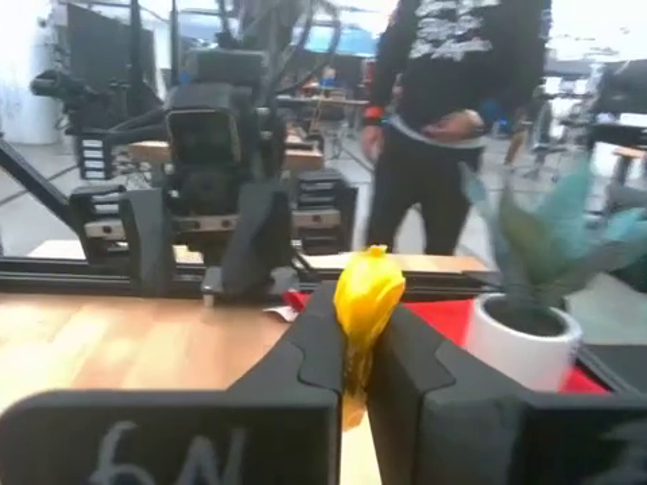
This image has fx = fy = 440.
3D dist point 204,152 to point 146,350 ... 0.26 m
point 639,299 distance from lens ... 2.78 m
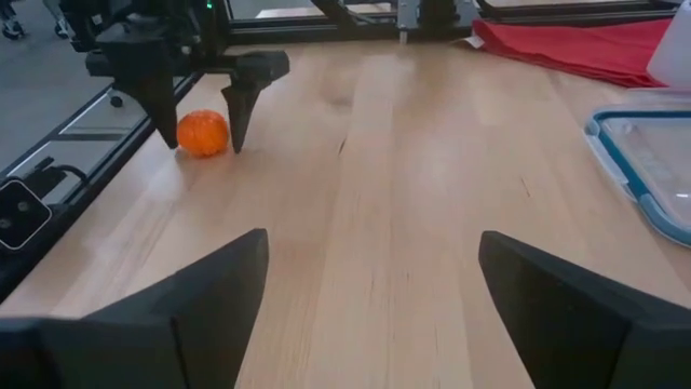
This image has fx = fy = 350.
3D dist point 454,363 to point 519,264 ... 0.14 m
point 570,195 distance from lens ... 0.29 m
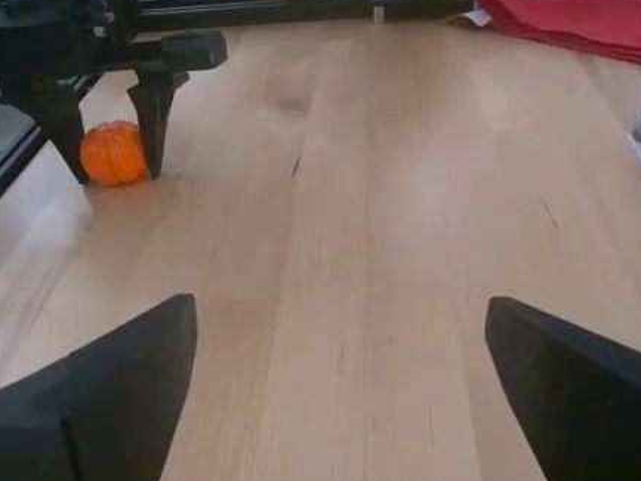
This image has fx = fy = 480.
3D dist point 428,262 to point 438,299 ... 0.03 m
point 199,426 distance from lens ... 0.22 m
